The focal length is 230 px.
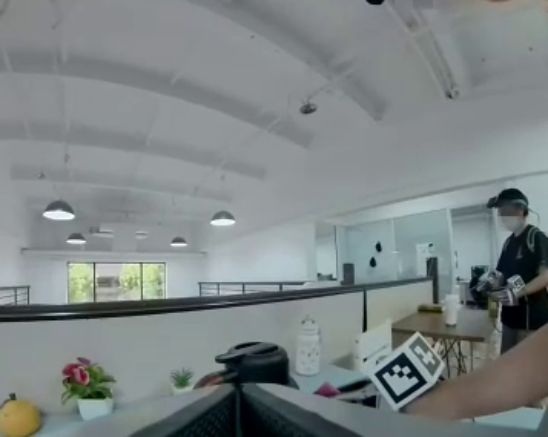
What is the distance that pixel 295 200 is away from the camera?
4996 mm

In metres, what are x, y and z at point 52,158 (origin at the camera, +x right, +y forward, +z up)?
(-4.045, 3.252, 1.383)

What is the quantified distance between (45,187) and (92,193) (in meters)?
1.15

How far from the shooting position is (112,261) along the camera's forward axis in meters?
4.82

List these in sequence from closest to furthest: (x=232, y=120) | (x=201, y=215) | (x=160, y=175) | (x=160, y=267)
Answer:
(x=232, y=120) → (x=160, y=175) → (x=160, y=267) → (x=201, y=215)

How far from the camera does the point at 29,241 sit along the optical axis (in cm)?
388.9

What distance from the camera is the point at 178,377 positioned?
0.47 metres

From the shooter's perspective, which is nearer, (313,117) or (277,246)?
(313,117)

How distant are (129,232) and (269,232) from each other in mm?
3572

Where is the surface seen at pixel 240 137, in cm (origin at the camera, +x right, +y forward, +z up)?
(-60.2, 437.0, 154.9)

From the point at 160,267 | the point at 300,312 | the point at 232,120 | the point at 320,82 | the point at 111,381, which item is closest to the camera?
the point at 111,381

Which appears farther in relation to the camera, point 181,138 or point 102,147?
point 181,138

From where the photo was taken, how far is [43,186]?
3.73m

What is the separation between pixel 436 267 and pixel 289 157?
3.57m

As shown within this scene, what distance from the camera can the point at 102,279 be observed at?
4.53m

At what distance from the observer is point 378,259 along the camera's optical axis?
5.33m

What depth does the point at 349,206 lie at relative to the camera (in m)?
4.06

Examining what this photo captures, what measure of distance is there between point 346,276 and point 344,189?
5.012 feet

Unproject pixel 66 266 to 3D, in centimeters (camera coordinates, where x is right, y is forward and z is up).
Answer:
(-517.4, 434.1, -97.1)

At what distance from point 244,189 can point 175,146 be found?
92.65 inches

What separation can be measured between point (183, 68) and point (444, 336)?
12.200 feet

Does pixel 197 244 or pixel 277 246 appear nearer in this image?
pixel 277 246

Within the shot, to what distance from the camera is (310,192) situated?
472.3cm
